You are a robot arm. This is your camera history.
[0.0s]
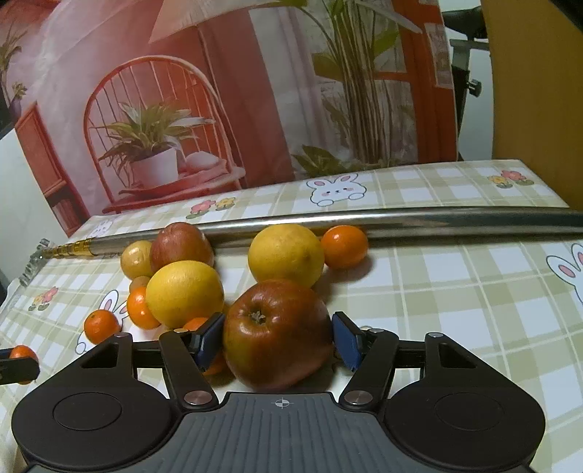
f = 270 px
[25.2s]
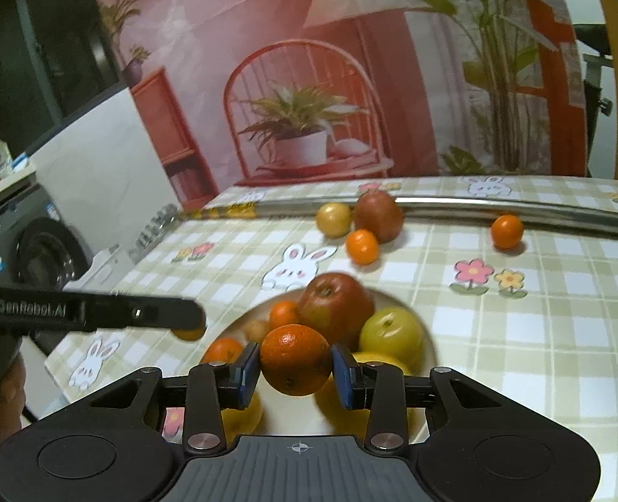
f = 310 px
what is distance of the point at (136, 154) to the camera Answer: 1258 mm
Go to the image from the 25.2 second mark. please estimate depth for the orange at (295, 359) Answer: 113 mm
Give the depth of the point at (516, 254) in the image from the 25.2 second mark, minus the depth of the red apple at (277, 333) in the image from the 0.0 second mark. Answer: 170 mm
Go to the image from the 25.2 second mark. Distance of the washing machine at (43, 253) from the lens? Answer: 1152 mm
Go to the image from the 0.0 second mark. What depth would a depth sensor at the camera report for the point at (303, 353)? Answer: 117 mm
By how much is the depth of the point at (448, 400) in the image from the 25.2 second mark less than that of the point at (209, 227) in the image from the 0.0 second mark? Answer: 215 mm
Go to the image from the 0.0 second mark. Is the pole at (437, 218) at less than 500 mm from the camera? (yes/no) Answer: Yes
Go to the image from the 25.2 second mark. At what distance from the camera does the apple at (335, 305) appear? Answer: 226 mm
